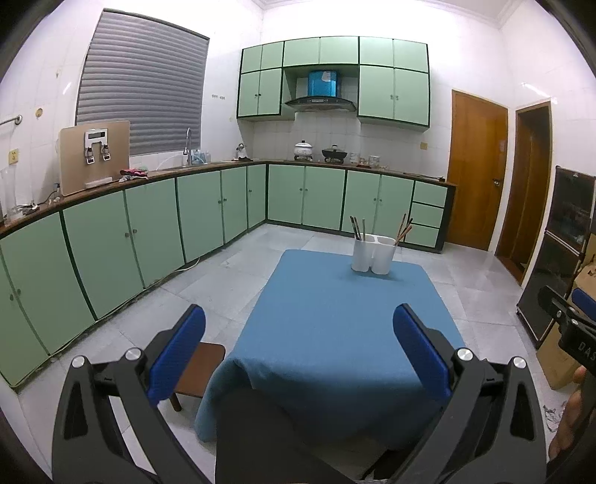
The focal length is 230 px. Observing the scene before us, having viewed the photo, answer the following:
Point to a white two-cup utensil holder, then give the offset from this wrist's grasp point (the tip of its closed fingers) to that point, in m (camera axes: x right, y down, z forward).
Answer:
(373, 255), offset (0.265, 0.007, 0.663)

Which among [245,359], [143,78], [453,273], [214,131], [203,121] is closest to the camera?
[245,359]

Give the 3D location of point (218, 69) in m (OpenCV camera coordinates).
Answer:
(-0.972, -2.097, 2.030)

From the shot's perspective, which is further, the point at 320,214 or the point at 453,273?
the point at 320,214

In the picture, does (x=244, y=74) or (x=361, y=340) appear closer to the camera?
(x=361, y=340)

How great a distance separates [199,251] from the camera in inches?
71.61

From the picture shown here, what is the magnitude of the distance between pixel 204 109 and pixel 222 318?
2.22 meters

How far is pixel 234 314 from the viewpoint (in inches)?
50.90

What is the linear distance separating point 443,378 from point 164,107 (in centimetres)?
243.1

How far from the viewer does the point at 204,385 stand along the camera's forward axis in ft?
1.93

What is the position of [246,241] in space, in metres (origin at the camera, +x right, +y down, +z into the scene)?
(-0.553, -0.025, 2.338)

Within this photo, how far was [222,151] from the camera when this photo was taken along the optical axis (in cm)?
258.4

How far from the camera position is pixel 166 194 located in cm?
137.9

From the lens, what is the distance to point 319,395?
40.9 cm

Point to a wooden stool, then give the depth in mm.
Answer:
(197,369), 650 mm

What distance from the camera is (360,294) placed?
0.69 metres

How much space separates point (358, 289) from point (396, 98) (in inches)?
88.71

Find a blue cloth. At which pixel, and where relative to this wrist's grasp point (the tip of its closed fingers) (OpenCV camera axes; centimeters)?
(346,328), offset (12.0, 17.9, 41.5)

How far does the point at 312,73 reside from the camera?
2.25 metres

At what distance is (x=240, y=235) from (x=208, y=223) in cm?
62.9
